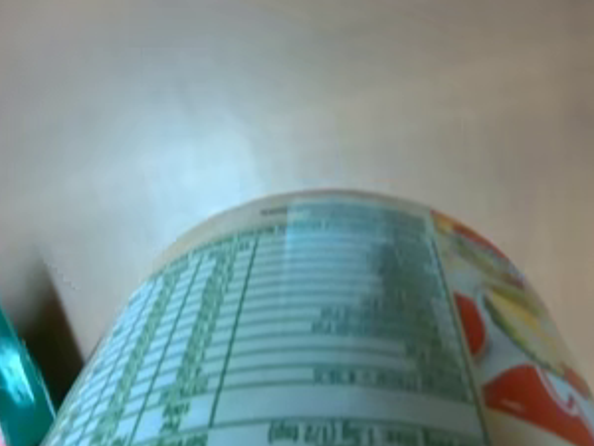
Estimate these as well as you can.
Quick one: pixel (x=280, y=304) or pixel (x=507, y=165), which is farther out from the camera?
Pixel (x=507, y=165).
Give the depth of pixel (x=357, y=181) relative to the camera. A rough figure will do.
23 cm.
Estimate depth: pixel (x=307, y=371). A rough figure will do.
6 cm.
